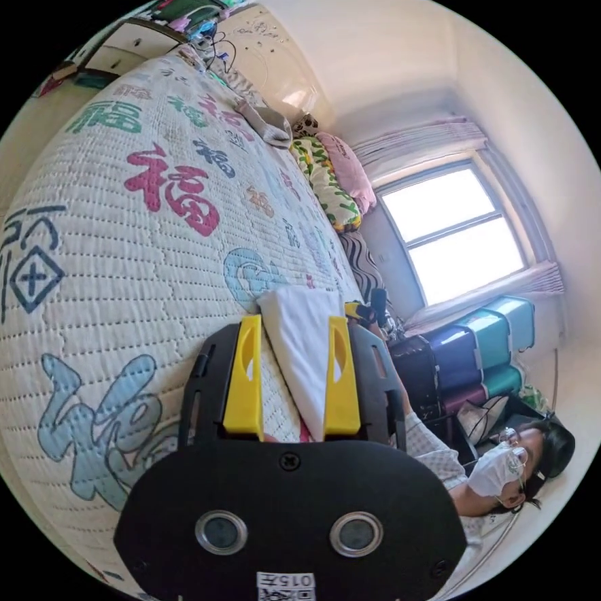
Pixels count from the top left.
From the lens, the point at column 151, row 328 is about 0.095 metres away.
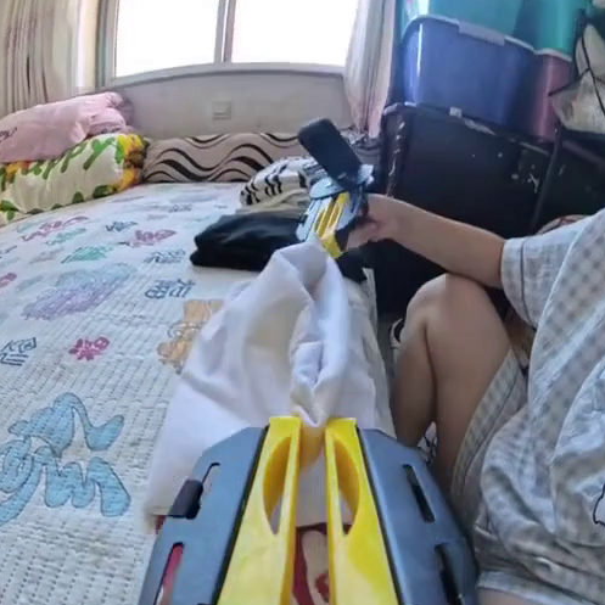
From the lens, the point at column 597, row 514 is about 0.228 metres away.
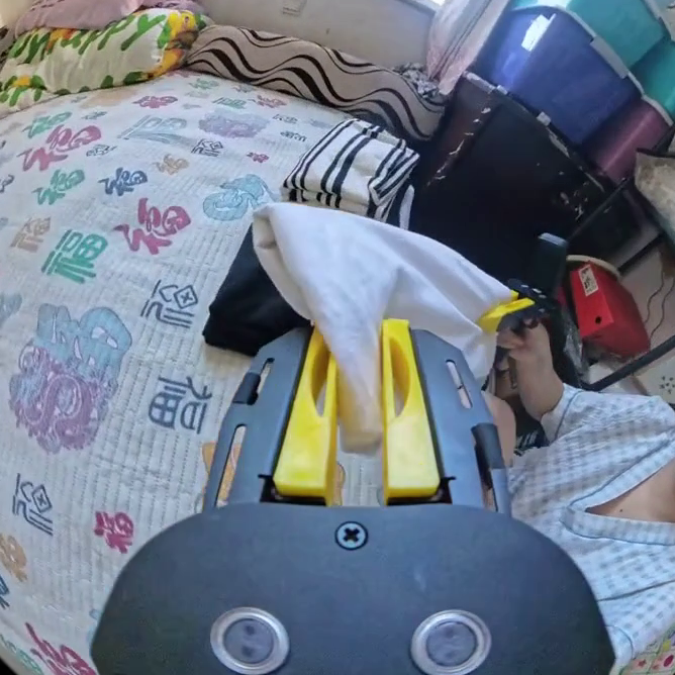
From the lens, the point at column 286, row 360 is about 0.098 metres away.
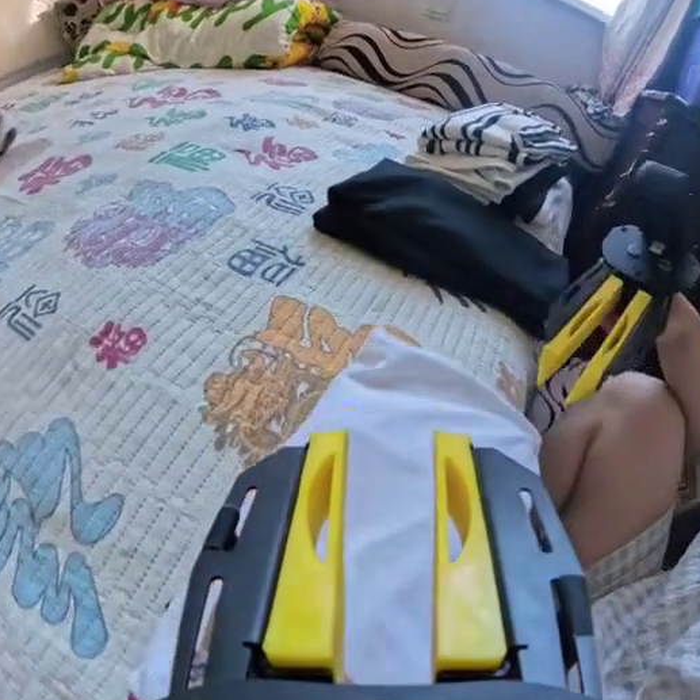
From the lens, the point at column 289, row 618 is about 0.060 metres away.
